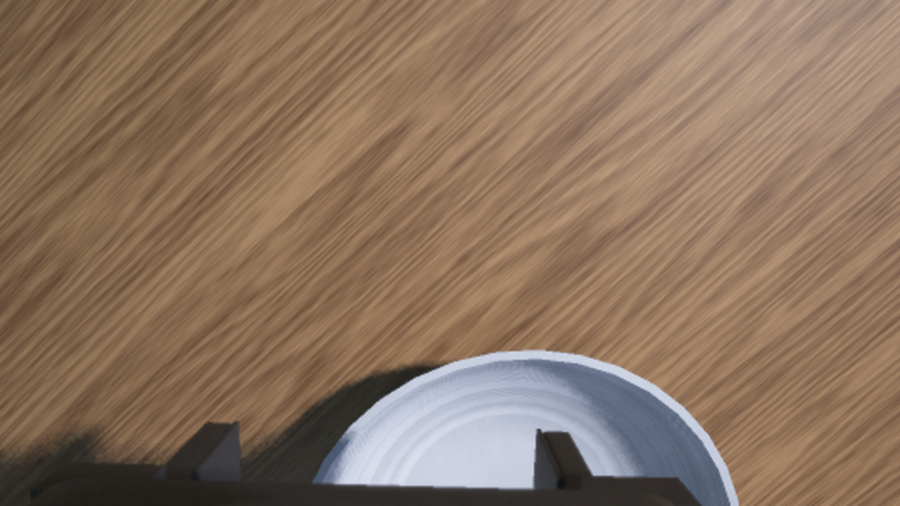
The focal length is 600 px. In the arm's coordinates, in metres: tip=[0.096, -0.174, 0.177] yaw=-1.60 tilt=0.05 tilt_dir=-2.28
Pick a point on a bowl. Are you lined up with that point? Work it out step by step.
Bowl: pixel (504, 416)
Going straight down, the gripper lands at: (397, 341)
Offset right in the picture ~ 0.043 m
Offset up in the picture ~ -0.029 m
Picture right, in the arm's axes = (cos(yaw), sin(yaw)) = (cos(-1.60), sin(-1.60)) = (-0.029, -1.000)
Picture up, in the arm's axes = (-sin(yaw), cos(yaw)) = (1.000, -0.029)
Move = offset right * picture right + offset up * picture up = 0.043 * (-0.029, -1.000) + (-0.029) * (1.000, -0.029) = (-0.030, -0.042) m
Goal = tip + move = (0.096, -0.174) + (-0.030, -0.042) = (0.066, -0.216) m
Length of the move = sqrt((-0.030)**2 + (-0.042)**2) = 0.052 m
Lined up (within 0.02 m)? 0.052 >= 0.02, so no
